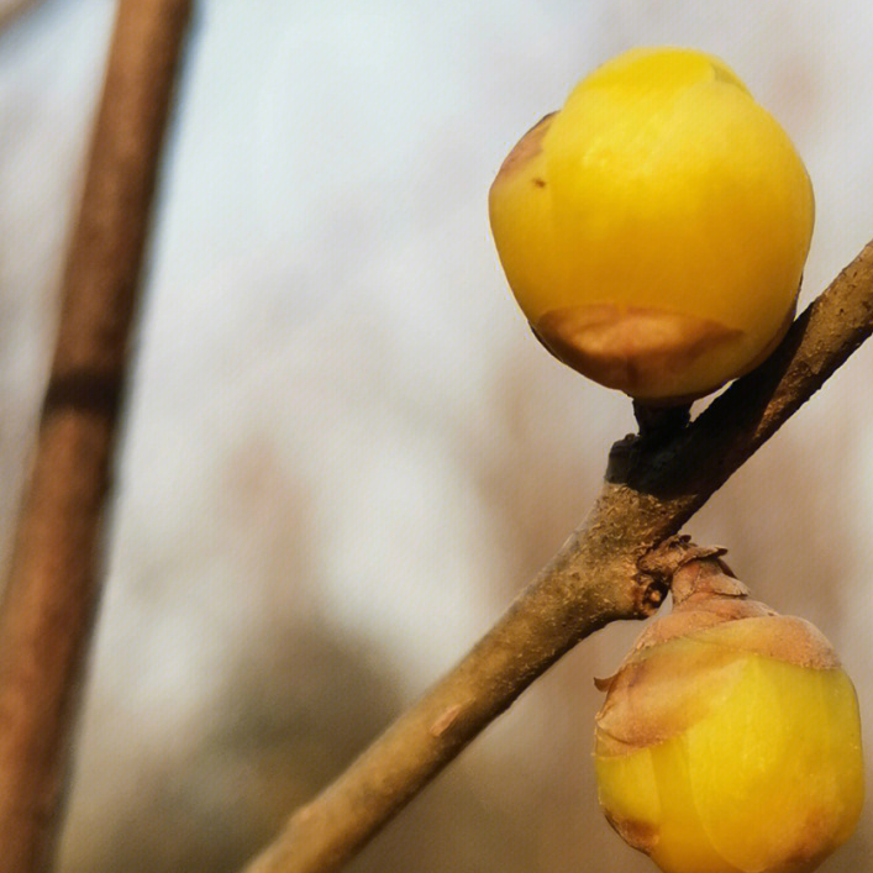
(1) Depth reading at the yellow flower bud at (656, 227)?
Solution: About 70 mm
(2) i need the depth for the surface at (682, 834)
Solution: About 75 mm
(3) How far away does the surface at (757, 306) sit from the point where this was shot?
Solution: About 70 mm
(4) Where along the depth axis is the surface at (750, 229), counting from the camera?
Solution: About 70 mm
(5) How far back from the lens is the surface at (679, 369)?
Solution: About 70 mm
